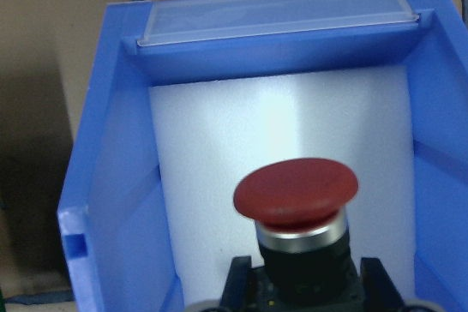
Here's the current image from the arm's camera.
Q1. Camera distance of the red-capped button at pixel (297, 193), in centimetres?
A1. It's about 13.6 centimetres away.

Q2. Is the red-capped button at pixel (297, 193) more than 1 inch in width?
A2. yes

